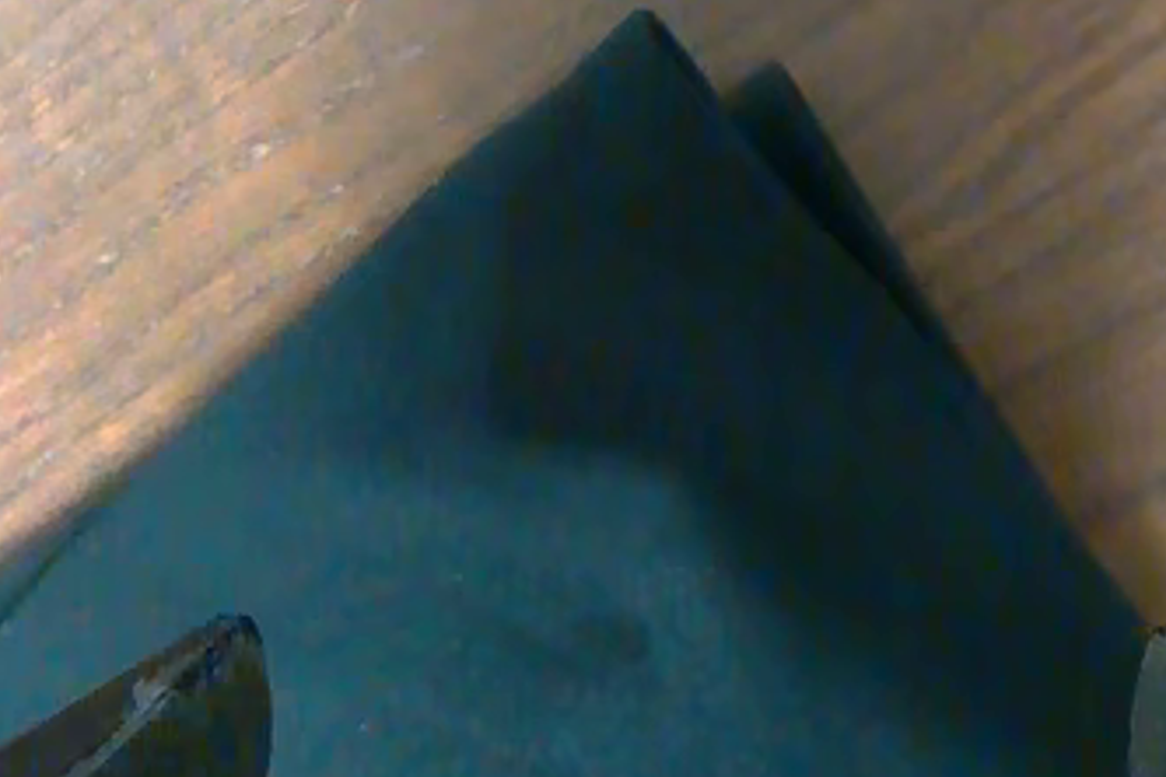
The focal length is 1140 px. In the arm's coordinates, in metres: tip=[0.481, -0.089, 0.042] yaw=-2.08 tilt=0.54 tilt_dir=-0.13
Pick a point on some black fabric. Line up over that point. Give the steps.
Black fabric: pixel (607, 498)
Spot straight below the gripper: (782, 608)
Error right in the image ≈ -0.022 m
Error up in the image ≈ 0.013 m
Image right, in the arm's axes = (cos(yaw), sin(yaw)) = (cos(-2.08), sin(-2.08)) = (-0.487, -0.873)
Image up, in the arm's axes = (-sin(yaw), cos(yaw)) = (0.873, -0.487)
Move = error right × image right + error up × image up = -0.022 × (-0.487, -0.873) + 0.013 × (0.873, -0.487) = (0.022, 0.013) m
Target = tip + move = (0.481, -0.089) + (0.022, 0.013) = (0.503, -0.076) m
Distance to move = √(0.022² + 0.013²) = 0.026 m
Lined up before moving (within 0.02 m)? 0.026 ≥ 0.02, so no
